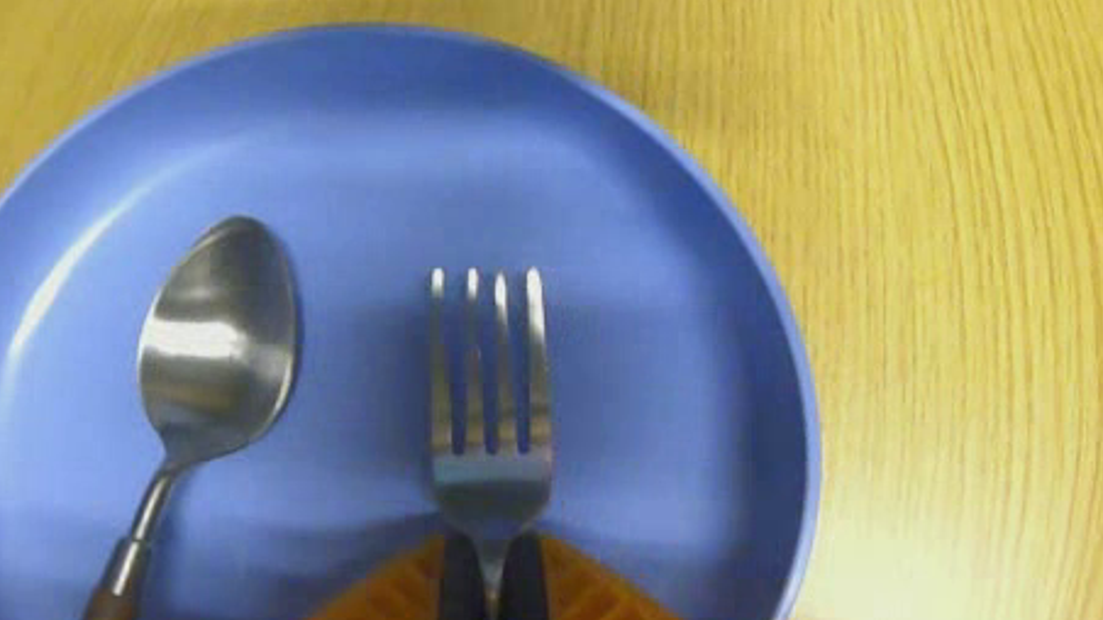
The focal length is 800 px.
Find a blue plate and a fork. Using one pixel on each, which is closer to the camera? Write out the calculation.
Blue plate: pixel (423, 150), depth ~ 19.0 cm
Fork: pixel (489, 382), depth ~ 16.5 cm
Depths: 16.5 < 19.0
Answer: fork
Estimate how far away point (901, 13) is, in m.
0.20
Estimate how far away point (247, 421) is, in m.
0.17
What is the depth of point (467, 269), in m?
0.18
